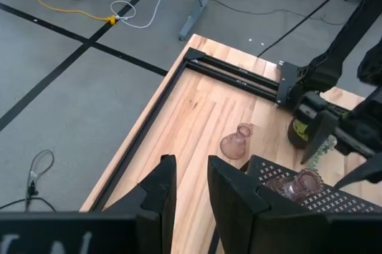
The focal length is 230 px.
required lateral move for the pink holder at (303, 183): Right.
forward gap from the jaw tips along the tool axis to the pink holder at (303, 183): 8 inches.
